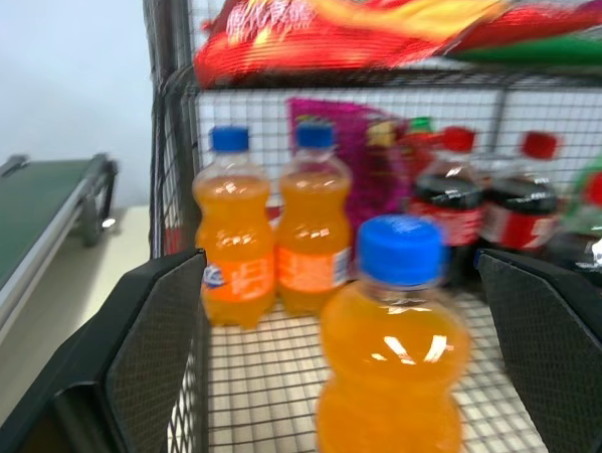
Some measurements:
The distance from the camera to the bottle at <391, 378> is 13 centimetres.
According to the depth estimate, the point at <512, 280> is 9 centimetres from the camera.
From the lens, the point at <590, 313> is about 7 centimetres away.
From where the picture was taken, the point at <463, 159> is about 33 centimetres away.
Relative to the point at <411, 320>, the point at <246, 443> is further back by 12 centimetres.
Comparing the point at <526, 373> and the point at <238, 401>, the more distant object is the point at <238, 401>.
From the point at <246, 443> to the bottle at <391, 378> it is 17 centimetres.
